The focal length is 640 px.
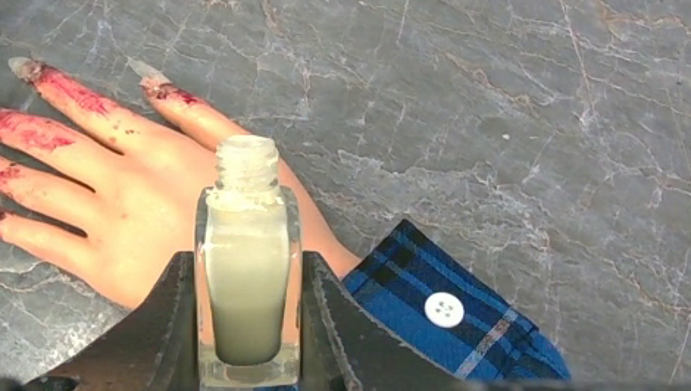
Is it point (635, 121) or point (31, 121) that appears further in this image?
point (635, 121)

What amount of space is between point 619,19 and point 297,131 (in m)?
0.18

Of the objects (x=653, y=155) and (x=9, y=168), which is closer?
(x=9, y=168)

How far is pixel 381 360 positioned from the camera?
0.09 m

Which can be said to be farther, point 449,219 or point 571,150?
point 571,150

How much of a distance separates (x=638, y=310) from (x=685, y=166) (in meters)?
0.07

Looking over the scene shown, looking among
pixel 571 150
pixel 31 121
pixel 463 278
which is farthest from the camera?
pixel 571 150

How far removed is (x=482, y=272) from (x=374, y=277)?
2.91 inches

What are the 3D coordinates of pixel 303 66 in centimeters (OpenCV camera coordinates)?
(-2.1, -6.1, 29.9)

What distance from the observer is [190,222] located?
0.22 metres

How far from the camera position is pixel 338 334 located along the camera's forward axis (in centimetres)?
9.7

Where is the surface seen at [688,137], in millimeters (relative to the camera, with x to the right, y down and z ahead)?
(156, -27, 315)

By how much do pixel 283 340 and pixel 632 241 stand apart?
0.694ft

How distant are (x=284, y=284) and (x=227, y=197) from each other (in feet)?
0.07

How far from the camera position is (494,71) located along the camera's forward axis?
0.31 metres

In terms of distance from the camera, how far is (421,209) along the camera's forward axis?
279 millimetres

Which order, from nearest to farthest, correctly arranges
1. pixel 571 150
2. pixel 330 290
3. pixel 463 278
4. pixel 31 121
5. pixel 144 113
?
pixel 330 290 → pixel 463 278 → pixel 31 121 → pixel 144 113 → pixel 571 150

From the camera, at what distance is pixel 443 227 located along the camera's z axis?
27.8cm

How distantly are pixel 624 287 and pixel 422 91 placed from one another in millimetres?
119

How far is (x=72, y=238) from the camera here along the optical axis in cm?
22.7

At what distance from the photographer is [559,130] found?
0.31 metres

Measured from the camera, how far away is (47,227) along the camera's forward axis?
0.754 ft

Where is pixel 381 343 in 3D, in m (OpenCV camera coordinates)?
(0.005, 0.021, 0.094)
